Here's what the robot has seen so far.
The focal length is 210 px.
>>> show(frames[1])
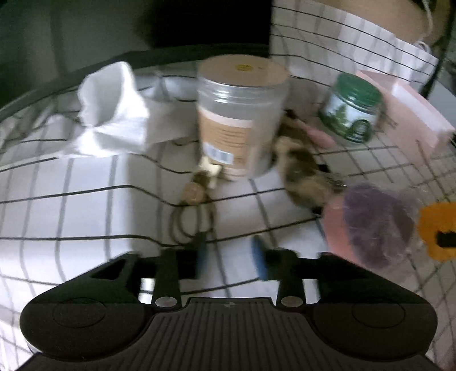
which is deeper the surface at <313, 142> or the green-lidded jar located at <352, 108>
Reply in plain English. Out of the surface at <313, 142> and the green-lidded jar located at <352, 108>, the one further from the camera is the surface at <313, 142>.
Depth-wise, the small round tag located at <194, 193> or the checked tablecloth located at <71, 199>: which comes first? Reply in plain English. Between the small round tag located at <194, 193> and the checked tablecloth located at <71, 199>, the lens is nearest to the checked tablecloth.
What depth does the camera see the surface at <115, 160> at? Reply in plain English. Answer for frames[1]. The distance from the camera to the surface at <115, 160> is 159 millimetres.
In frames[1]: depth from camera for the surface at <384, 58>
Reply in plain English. The distance from the camera to the surface at <384, 58> is 320 millimetres.
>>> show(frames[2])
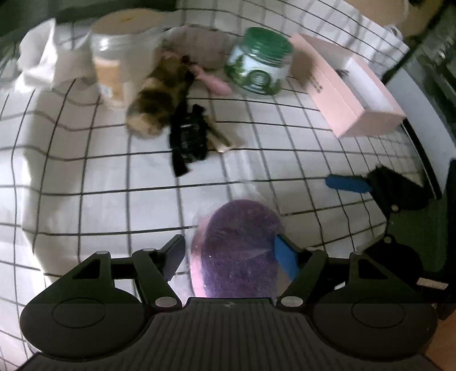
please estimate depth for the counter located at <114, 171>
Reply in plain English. The counter located at <114, 171> sits 185 millimetres from the camera.
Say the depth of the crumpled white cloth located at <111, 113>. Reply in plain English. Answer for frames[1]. The distance between the lens and the crumpled white cloth located at <111, 113> is 156 millimetres.
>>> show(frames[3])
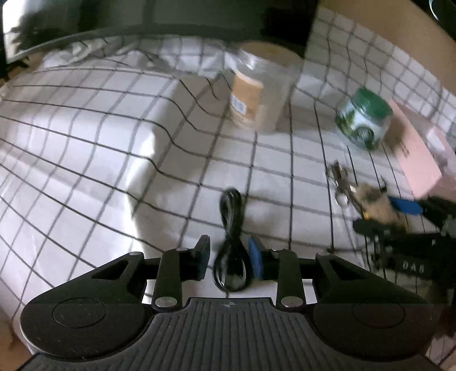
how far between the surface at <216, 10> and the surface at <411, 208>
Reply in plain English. The distance of the surface at <216, 10> from the surface at <411, 208> is about 368 millimetres.
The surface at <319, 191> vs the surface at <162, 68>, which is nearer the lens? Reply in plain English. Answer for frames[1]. Between the surface at <319, 191> and the surface at <162, 68>, the one closer to the camera is the surface at <319, 191>.
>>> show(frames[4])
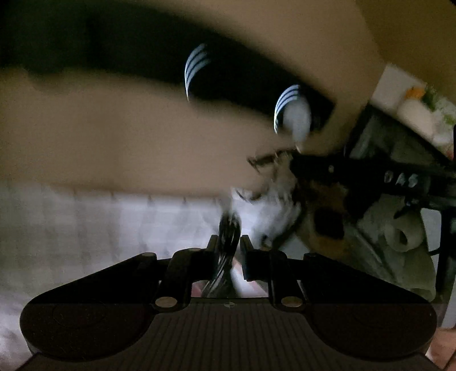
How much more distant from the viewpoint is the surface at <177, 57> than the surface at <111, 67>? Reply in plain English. The camera's distance to the surface at <177, 57> is greater than its distance to the surface at <111, 67> by 28 millimetres.
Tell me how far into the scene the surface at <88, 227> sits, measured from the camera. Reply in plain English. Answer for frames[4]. The distance from the camera to the surface at <88, 227> is 244 millimetres.
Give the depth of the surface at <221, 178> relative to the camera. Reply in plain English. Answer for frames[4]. The camera is separated from the surface at <221, 178> by 341 millimetres.
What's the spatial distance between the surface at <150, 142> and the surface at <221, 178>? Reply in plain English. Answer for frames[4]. The distance from the surface at <150, 142> to the surface at <221, 178> is 137 millimetres.
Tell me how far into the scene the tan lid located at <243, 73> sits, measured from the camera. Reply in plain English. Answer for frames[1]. Seen from the camera, the tan lid located at <243, 73> lies at a depth of 142 millimetres.
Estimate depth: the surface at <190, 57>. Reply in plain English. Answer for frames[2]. From where the picture was taken, the surface at <190, 57> is about 231 millimetres away.
